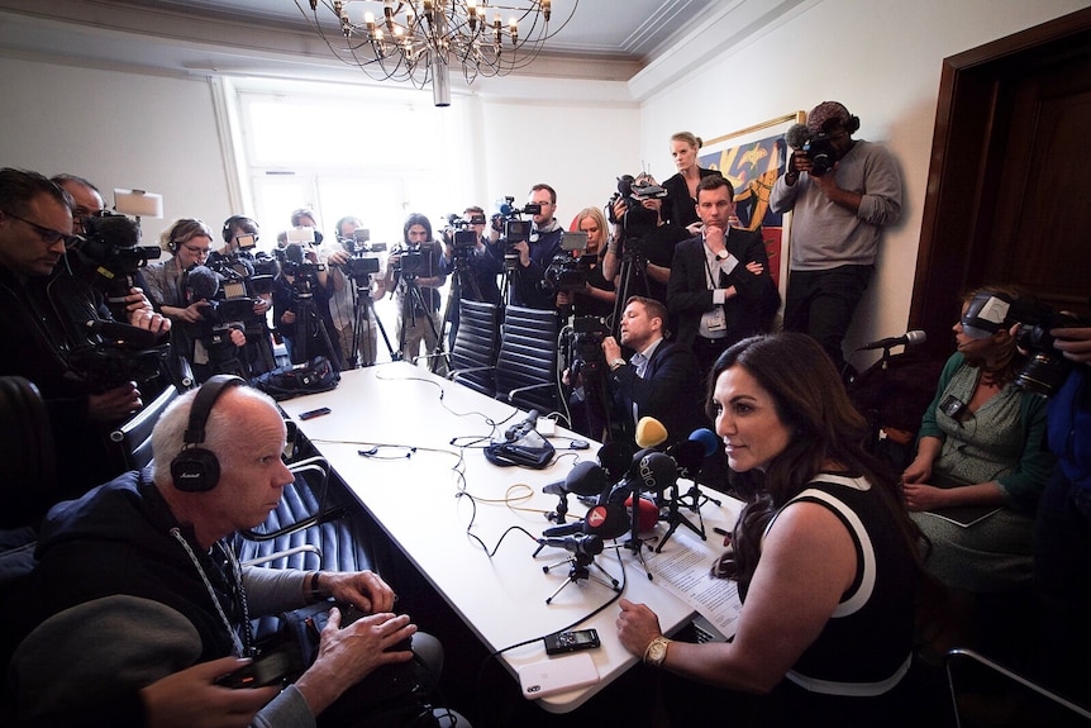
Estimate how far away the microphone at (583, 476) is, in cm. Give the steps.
Edge pixels: (564, 481), (608, 481)
Real size across the view ≈ 10.8 cm
Apparent size = 608 − 564 = 44 px
Focal length ≈ 490 px
Distance = focal length × real size / apparent size = 490 × 10.8 / 44 = 120.3 cm
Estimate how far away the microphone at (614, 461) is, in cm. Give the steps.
Edge pixels: (615, 441), (615, 482)
Real size across the view ≈ 10.3 cm
Apparent size = 482 − 441 = 41 px
Distance = focal length × real size / apparent size = 490 × 10.3 / 41 = 123.1 cm
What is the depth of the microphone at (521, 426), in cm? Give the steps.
Edge pixels: (505, 440), (539, 414)
Real size across the view ≈ 16.8 cm
Apparent size = √((539 − 505)² + (440 − 414)²) = 43 px
Distance = focal length × real size / apparent size = 490 × 16.8 / 43 = 191.4 cm
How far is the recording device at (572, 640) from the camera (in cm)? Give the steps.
Edge pixels: (544, 645), (599, 636)
Real size across the view ≈ 11.2 cm
Apparent size = √((599 − 544)² + (645 − 636)²) = 56 px
Distance = focal length × real size / apparent size = 490 × 11.2 / 56 = 98.0 cm
